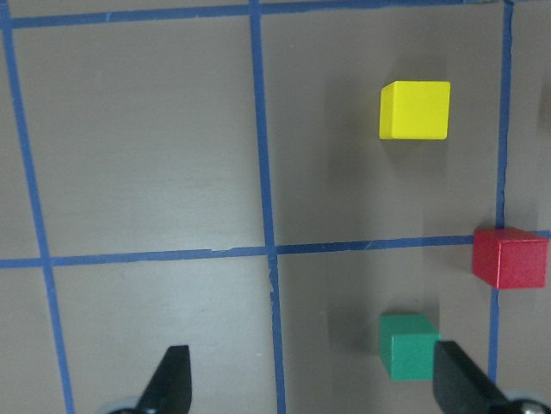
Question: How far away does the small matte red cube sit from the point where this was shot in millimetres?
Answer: The camera is 374 mm from the small matte red cube.

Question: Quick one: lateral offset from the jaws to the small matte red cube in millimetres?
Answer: Looks like 204 mm right.

